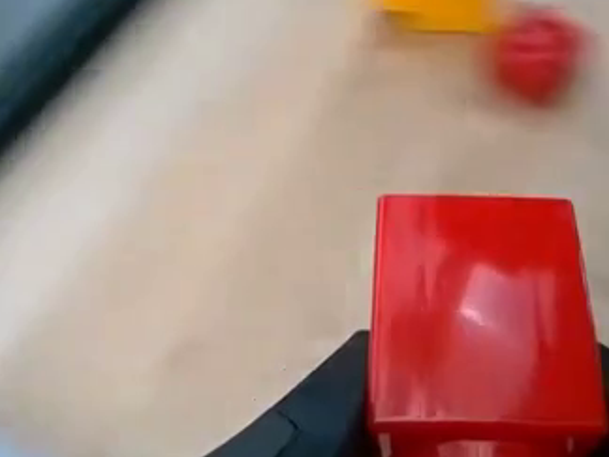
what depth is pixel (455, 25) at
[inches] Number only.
10.6
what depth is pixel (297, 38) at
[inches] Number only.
11.6
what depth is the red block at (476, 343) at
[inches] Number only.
3.2
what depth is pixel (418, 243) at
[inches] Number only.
3.6
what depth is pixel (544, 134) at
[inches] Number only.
9.4
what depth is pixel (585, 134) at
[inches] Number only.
9.2
